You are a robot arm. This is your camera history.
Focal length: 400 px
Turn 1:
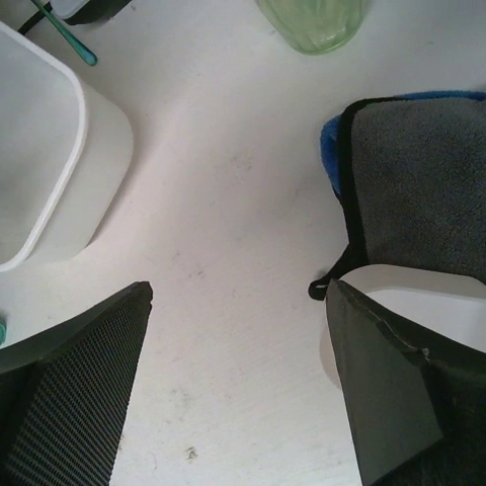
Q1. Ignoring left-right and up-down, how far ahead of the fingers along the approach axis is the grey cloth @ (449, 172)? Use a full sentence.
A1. The approach-axis offset between the TCP and the grey cloth @ (449, 172) is 7.5 cm.

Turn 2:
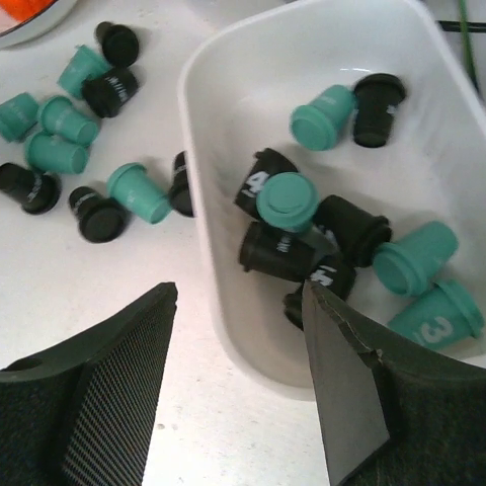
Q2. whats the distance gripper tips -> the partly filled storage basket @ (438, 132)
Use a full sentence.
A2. The partly filled storage basket @ (438, 132) is located 19.0 cm from the end effector's fingertips.

